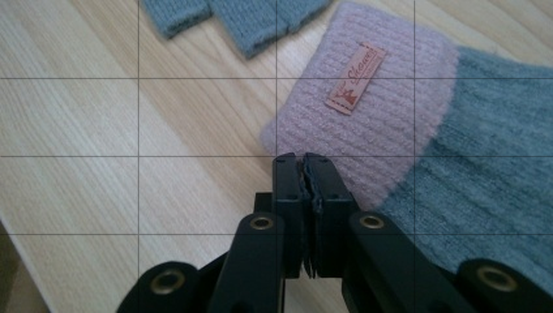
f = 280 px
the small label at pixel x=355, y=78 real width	1.2 centimeters
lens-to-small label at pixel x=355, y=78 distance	12.7 centimeters
